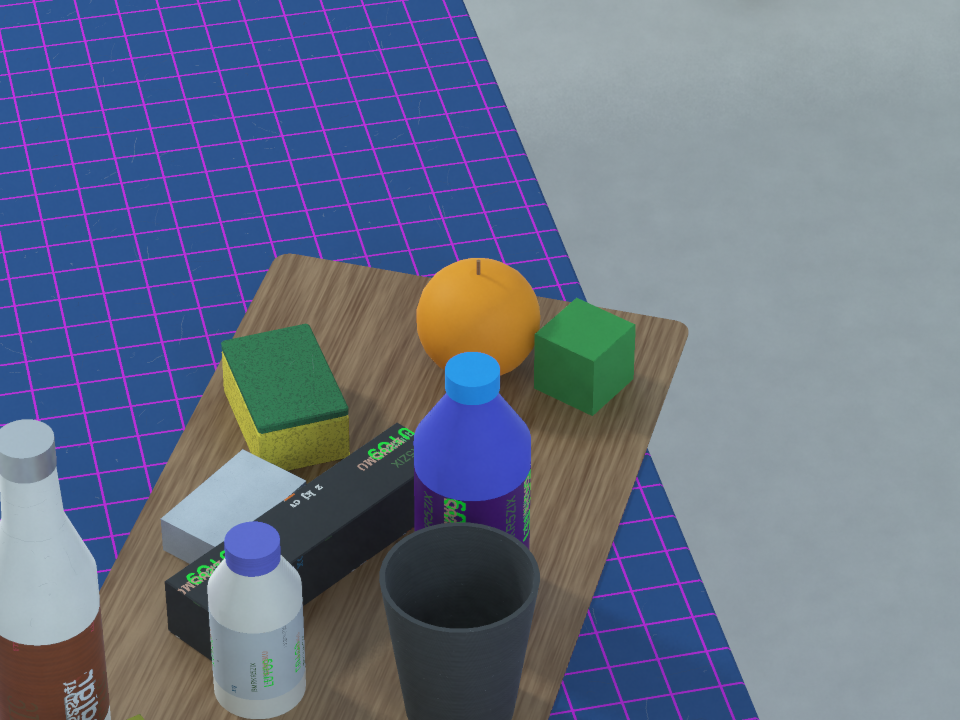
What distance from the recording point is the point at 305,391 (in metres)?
2.052

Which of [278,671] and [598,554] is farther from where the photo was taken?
[598,554]

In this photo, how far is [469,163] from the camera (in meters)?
2.299

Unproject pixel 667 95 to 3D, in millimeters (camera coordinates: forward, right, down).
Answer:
(3993, 218, -308)

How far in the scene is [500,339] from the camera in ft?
6.824

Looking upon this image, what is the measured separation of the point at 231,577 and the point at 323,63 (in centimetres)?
63.1

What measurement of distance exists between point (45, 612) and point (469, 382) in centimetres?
26.6

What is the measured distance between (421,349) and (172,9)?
0.423m

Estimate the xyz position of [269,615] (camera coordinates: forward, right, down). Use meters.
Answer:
(1.849, -0.114, 0.138)

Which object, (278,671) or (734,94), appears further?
(734,94)

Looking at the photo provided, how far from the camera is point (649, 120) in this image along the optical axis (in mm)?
3954

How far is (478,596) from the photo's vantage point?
6.220ft

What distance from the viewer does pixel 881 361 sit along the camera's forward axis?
11.876 feet

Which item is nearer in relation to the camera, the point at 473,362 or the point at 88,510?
the point at 473,362

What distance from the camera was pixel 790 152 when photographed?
153.80 inches

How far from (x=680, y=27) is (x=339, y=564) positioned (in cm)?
221.1

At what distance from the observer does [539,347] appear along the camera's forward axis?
209.2 centimetres
